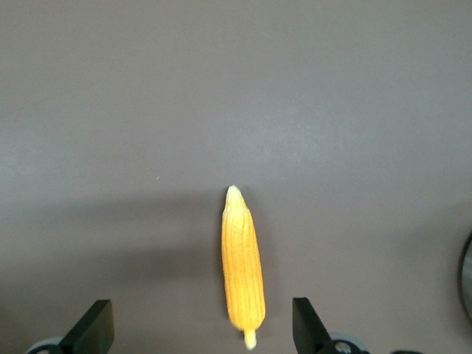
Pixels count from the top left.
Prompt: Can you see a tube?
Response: No.

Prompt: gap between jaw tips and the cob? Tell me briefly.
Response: The cob sits 20.8 cm from the gripper's fingertips.

